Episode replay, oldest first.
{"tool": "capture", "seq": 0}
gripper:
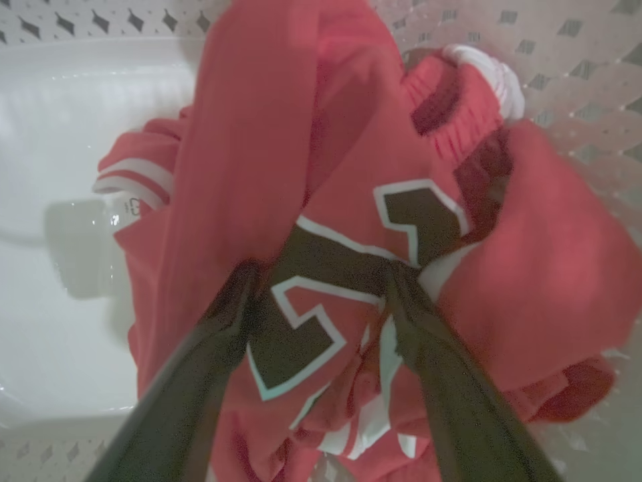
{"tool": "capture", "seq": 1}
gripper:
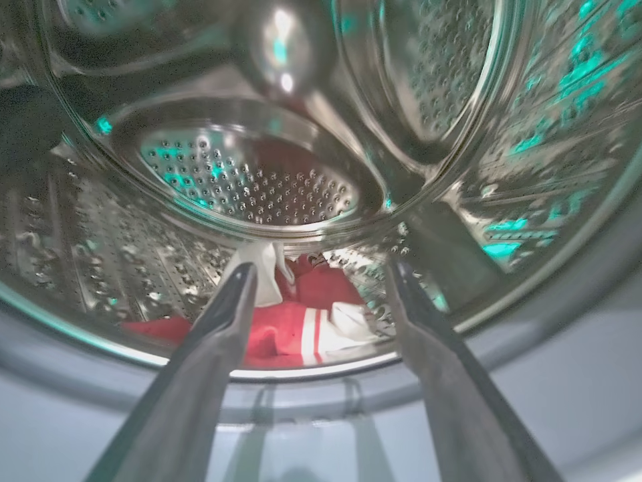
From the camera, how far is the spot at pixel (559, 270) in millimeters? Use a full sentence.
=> Seen from the camera, the spot at pixel (559, 270) lies at a depth of 138 millimetres.
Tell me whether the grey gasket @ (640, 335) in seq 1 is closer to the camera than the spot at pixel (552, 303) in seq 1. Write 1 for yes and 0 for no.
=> 1
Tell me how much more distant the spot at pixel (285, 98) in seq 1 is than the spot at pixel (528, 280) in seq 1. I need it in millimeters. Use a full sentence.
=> Along the optical axis, the spot at pixel (285, 98) in seq 1 is offset behind the spot at pixel (528, 280) in seq 1 by 238 millimetres.
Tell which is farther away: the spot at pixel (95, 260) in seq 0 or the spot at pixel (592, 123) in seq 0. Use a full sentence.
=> Of the spot at pixel (95, 260) in seq 0 and the spot at pixel (592, 123) in seq 0, the more remote from the camera is the spot at pixel (95, 260) in seq 0.
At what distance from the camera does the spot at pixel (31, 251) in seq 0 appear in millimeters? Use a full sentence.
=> The range from the camera to the spot at pixel (31, 251) in seq 0 is 171 millimetres.
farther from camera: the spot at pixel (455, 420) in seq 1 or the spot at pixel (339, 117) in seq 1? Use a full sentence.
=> From the camera's viewpoint, the farther of the spot at pixel (455, 420) in seq 1 and the spot at pixel (339, 117) in seq 1 is the spot at pixel (339, 117) in seq 1.
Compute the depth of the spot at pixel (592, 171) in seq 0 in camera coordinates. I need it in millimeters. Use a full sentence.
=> Measured from the camera, the spot at pixel (592, 171) in seq 0 is 95 millimetres away.
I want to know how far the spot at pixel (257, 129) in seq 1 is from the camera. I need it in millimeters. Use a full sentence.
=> The spot at pixel (257, 129) in seq 1 is at a depth of 410 millimetres.
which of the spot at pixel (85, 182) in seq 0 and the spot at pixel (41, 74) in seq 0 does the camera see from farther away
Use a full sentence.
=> Comparing the spot at pixel (85, 182) in seq 0 with the spot at pixel (41, 74) in seq 0, the object at greater depth is the spot at pixel (85, 182) in seq 0.
